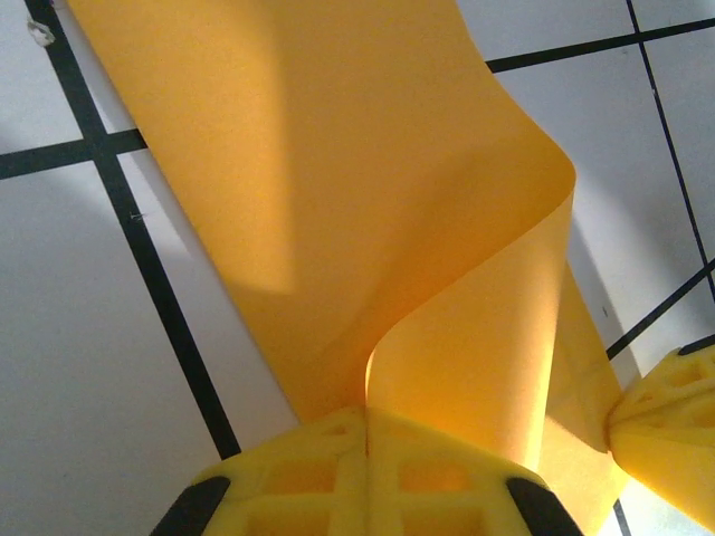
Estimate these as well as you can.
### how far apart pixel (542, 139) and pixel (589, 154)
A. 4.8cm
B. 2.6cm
B. 2.6cm

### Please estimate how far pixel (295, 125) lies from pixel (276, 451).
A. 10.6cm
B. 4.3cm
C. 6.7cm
C. 6.7cm

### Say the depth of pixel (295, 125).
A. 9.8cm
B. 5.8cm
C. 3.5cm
A. 9.8cm

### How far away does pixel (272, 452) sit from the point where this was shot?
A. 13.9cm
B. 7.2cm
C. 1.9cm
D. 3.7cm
B. 7.2cm

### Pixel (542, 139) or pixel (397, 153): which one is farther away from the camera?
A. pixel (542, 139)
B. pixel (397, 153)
A. pixel (542, 139)

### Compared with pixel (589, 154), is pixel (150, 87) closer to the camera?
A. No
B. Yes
B. Yes

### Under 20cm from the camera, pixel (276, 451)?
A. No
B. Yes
B. Yes

